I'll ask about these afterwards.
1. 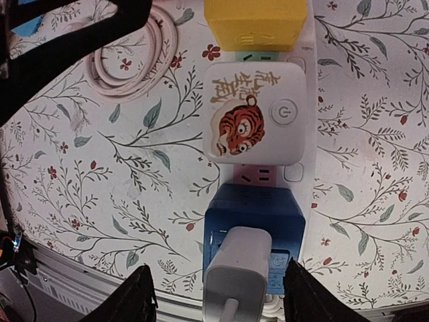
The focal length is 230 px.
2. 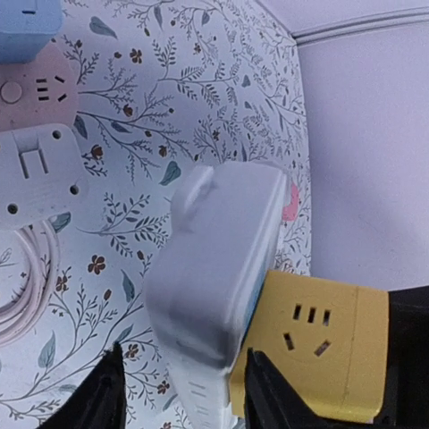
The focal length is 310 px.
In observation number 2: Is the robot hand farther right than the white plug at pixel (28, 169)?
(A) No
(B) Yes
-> (B)
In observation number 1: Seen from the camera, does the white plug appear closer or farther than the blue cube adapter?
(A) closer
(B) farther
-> (A)
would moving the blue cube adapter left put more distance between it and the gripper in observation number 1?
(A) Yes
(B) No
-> (B)
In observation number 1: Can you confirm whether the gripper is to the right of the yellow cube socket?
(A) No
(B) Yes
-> (A)
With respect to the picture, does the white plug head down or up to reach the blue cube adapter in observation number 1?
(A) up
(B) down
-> (A)
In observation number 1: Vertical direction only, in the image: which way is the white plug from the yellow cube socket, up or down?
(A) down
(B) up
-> (A)
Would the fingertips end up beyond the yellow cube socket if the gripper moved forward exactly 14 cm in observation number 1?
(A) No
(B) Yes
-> (B)
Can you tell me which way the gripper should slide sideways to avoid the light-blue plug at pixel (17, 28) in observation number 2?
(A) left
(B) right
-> (B)
